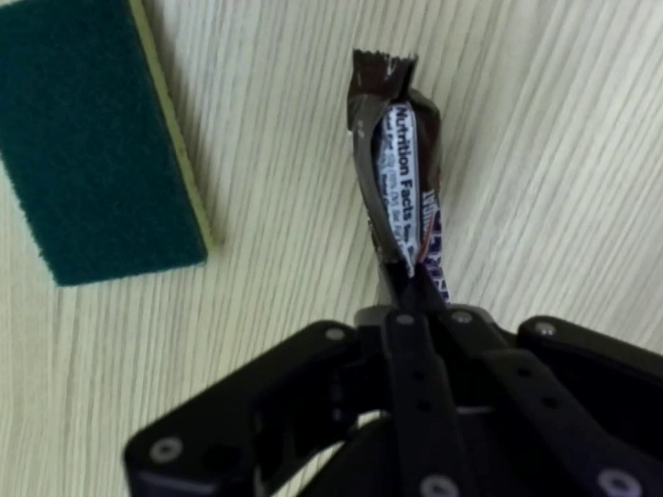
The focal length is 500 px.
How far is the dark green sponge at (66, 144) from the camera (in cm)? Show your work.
Physical span ~ 7.0 cm
Opposite edges: (3, 163), (174, 112)
Span in the image = sqrt((174 - 3)**2 + (163 - 112)**2) = 178 px
Depth = focal length * physical span / span in the image = 500 * 7.0 / 178 = 19.7 cm
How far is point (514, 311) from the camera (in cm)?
21.9
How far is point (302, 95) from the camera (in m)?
0.197
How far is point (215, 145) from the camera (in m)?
0.207
